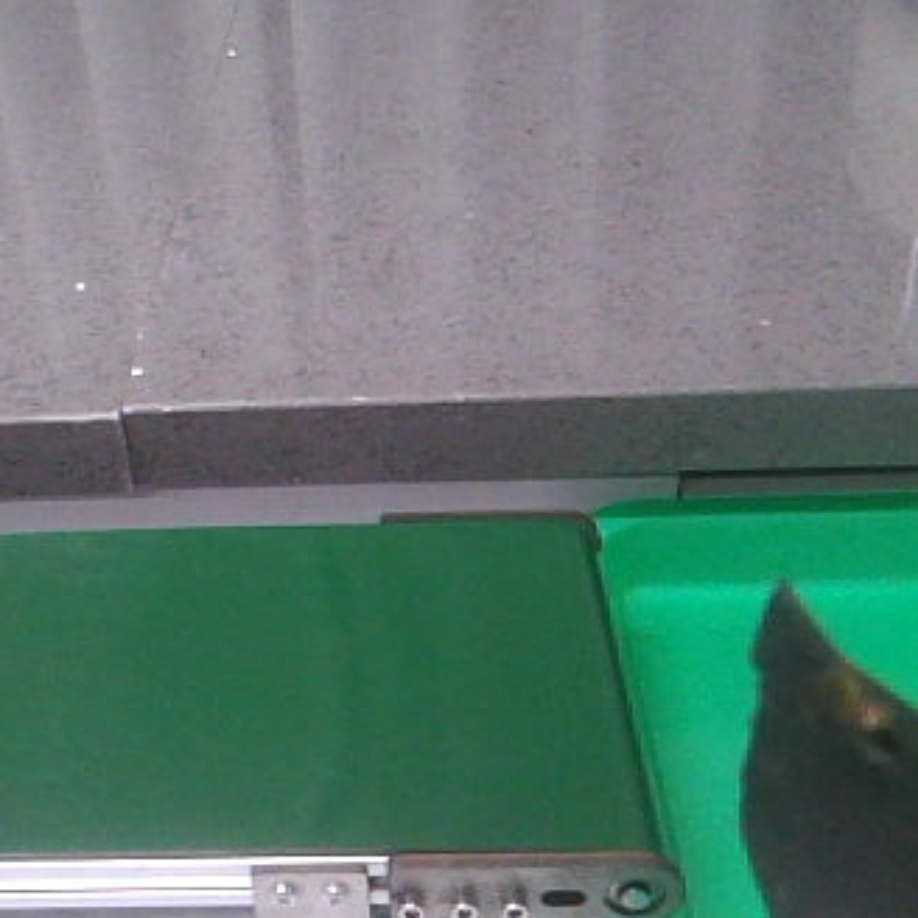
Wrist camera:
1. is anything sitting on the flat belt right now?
no, it's empty
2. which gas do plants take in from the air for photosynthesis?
plants take in carbon dioxide for photosynthesis.
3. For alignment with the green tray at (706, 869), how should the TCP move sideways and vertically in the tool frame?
right by 13.9 centimetres / down by 24.4 centimetres
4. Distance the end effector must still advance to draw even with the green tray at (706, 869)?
28.1 centimetres
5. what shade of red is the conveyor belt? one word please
green
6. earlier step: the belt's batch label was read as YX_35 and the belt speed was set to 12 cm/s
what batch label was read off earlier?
the batch label was read as YX_35.
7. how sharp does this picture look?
a bit soft and grainy
